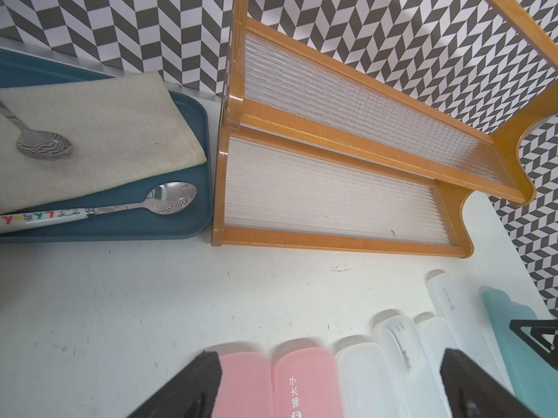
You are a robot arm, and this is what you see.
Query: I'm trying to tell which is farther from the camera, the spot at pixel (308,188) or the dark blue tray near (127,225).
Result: From the camera's viewpoint, the farther of the spot at pixel (308,188) and the dark blue tray near (127,225) is the spot at pixel (308,188).
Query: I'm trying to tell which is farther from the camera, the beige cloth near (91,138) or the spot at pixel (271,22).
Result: From the camera's viewpoint, the farther of the beige cloth near (91,138) and the spot at pixel (271,22) is the spot at pixel (271,22).
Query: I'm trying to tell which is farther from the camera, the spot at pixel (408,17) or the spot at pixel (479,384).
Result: From the camera's viewpoint, the farther of the spot at pixel (408,17) and the spot at pixel (479,384) is the spot at pixel (408,17).
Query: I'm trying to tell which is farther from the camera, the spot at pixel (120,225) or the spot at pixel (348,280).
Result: From the camera's viewpoint, the farther of the spot at pixel (120,225) and the spot at pixel (348,280) is the spot at pixel (348,280).
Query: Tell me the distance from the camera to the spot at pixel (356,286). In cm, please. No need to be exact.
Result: The distance from the camera to the spot at pixel (356,286) comes out to 34 centimeters.
